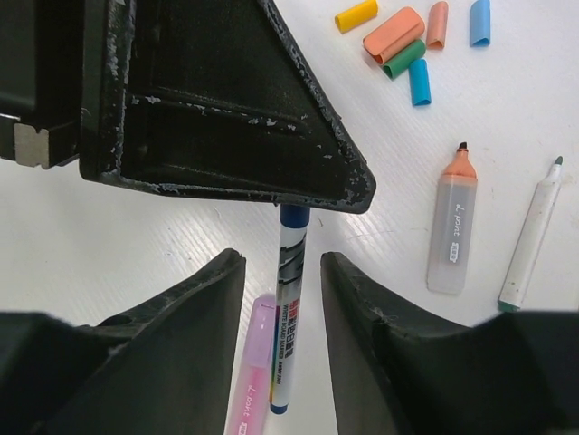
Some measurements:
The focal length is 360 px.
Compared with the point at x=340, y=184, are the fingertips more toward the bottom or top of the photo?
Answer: Bottom.
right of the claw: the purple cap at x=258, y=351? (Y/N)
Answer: N.
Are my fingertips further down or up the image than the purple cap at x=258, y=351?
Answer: Up.
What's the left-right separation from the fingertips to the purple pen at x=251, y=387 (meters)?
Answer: left by 0.021
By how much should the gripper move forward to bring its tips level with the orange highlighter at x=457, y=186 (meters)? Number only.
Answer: 0.084
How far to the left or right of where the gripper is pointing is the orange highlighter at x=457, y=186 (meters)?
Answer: right by 0.115
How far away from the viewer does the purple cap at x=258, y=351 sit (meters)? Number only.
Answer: 0.240
